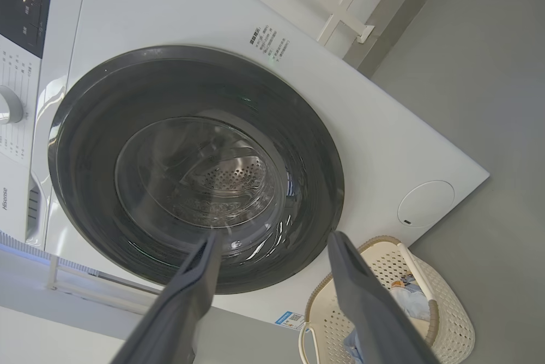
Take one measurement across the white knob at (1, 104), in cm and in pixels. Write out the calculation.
True span ≈ 5.6 cm
Endpoints: (0, 85), (3, 123)
Apparent span = √((3 - 0)² + (123 - 85)²) = 38 px
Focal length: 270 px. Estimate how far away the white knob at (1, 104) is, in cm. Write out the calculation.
Depth = focal length × true span / apparent span = 270 × 5.6 / 38 = 39.8 cm
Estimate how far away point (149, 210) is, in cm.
51.5
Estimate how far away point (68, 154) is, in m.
0.398
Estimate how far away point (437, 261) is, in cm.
51.7
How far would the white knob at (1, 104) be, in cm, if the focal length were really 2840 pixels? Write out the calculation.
Depth = focal length × true span / apparent span = 2840 × 5.6 / 38 = 418.5 cm
